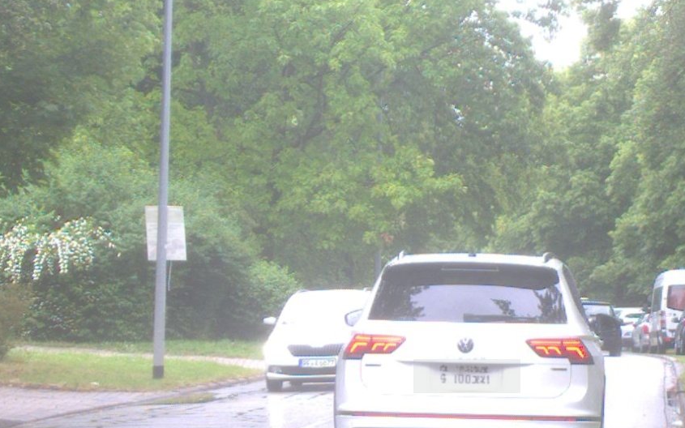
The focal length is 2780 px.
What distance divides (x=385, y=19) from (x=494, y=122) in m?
6.58

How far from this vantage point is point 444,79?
71.3 m

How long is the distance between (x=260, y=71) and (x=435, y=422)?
57.6 m

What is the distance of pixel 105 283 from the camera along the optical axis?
188 ft

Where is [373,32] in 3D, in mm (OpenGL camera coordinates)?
(758, 4370, -67749)

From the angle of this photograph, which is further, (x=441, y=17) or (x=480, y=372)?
(x=441, y=17)

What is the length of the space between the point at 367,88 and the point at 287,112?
2.29 metres

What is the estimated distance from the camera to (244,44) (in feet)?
228

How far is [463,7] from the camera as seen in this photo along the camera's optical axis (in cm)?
7043

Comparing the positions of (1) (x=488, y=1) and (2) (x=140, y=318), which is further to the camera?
(1) (x=488, y=1)

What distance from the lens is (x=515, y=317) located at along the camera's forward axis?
57.8 ft

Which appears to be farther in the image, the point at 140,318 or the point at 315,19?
the point at 315,19

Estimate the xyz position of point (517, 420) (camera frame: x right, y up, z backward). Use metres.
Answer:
(1.10, -1.30, -17.51)

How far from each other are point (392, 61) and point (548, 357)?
196ft

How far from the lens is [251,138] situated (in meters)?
71.8

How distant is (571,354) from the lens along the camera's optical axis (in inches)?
694

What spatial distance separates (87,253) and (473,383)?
131 ft

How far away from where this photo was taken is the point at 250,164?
232ft

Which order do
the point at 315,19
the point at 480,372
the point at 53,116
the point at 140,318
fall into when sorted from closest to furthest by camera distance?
the point at 480,372
the point at 53,116
the point at 140,318
the point at 315,19

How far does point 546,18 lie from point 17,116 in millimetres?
31134

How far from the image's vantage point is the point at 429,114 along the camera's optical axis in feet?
263

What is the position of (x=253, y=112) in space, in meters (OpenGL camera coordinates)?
(-2.35, 2.66, -73.18)

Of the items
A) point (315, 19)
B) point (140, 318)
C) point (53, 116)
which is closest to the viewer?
point (53, 116)
